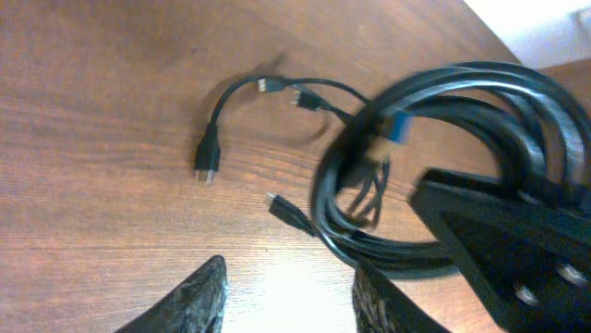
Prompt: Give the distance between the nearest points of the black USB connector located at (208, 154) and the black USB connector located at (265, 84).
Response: 6.3 cm

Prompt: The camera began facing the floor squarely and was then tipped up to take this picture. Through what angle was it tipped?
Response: 37°

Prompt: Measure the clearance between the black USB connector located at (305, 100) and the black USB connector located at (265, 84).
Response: 1.7 cm

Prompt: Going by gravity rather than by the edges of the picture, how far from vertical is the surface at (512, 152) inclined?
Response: 12°

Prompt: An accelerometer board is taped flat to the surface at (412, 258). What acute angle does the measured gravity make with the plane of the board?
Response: 53°

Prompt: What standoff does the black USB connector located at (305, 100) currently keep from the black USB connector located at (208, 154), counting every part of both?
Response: 9.8 cm

